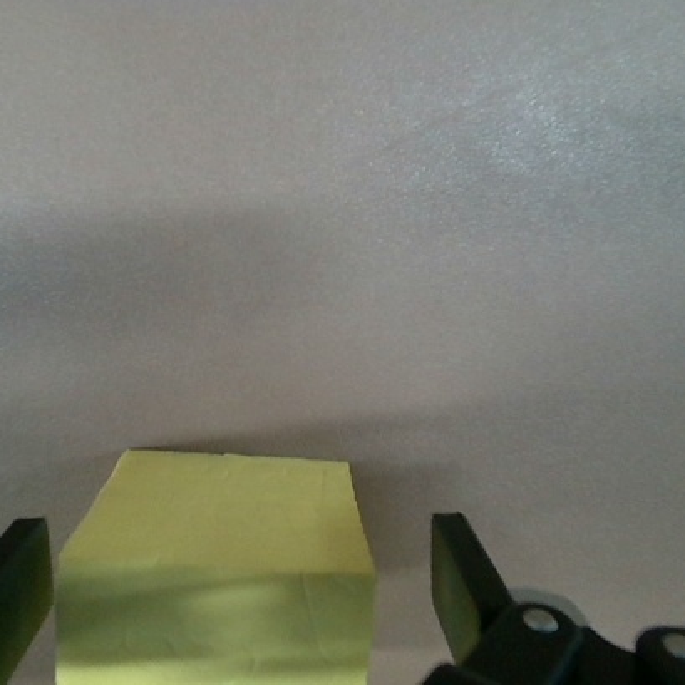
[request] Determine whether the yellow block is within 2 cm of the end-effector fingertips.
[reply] no
